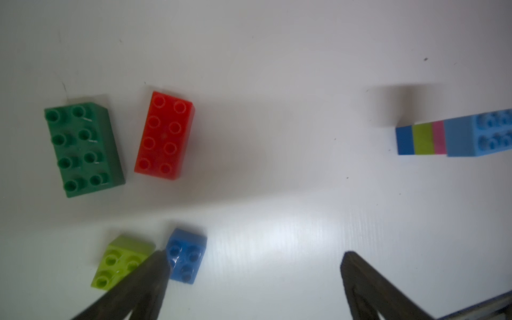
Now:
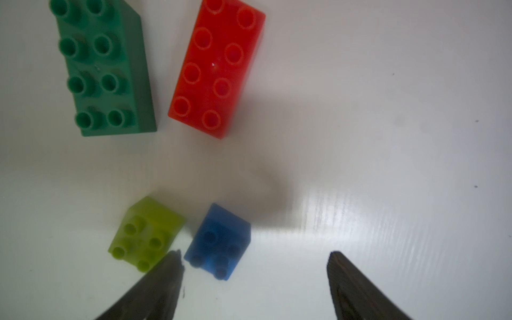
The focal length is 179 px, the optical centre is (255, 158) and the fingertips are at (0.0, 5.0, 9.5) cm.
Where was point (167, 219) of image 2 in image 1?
[139, 248]
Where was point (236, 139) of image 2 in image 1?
[186, 178]
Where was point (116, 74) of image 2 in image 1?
[94, 151]
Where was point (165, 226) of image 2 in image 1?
[138, 253]
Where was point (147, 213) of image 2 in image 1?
[122, 246]
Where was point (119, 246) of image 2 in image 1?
[101, 277]
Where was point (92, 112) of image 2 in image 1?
[77, 179]
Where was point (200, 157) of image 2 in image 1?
[160, 196]
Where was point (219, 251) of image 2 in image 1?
[183, 261]
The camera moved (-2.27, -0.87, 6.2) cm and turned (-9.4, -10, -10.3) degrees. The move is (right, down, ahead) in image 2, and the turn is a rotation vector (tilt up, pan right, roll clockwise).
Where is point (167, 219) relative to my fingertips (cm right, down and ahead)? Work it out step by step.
Same point in image 1: (139, 248)
Lens distortion: small, but non-square pixels can throw off triangulation
Depth by eye ≈ 11.7 cm
Right of the camera ≈ -5.7 cm
Down from the camera ≈ 3.7 cm
From the fingertips = (right, down, depth) − fingertips = (-5.7, 3.7, 11.7) − (0.0, 5.0, 9.5) = (-5.7, -1.3, 2.2) cm
Would closing now pinch that exact spot? no
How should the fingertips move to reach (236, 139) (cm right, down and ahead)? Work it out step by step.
Same point in image 1: (186, 178)
Lens distortion: small
With the camera's turn undone = (186, 178) rotated by (9.4, 10, 10.3) degrees = (220, 139)
Parallax in x = 220 − 236 = -16 px
Pixels from centre = 220 − 255 = -35 px
Depth = (focal length × move right − pixels from centre × move ahead) / parallax = (179 × (-2.27) − (-35) × 6.2) / (-16) = (-406.33 − (-217)) / (-16) = -189.33 / (-16) = 11.8 cm
Right of the camera = (x − centre x) × depth / focal length = (236 − 255) × 11.8 / 179 = -1.3 cm
Down from the camera = (y − centre y) × depth / focal length = (139 − 158) × 11.8 / 179 = -1.3 cm
From the fingertips = (right, down, depth) − fingertips = (-1.3, -1.3, 11.8) − (0.0, 5.0, 9.5) = (-1.3, -6.3, 2.3) cm
Would closing now pinch that exact spot? no
